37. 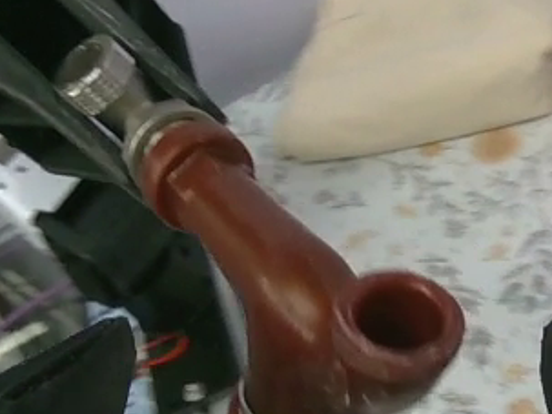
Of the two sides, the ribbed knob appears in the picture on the left.
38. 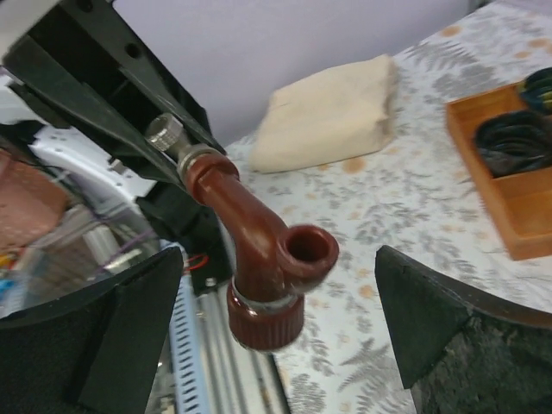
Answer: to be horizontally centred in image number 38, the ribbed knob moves right.
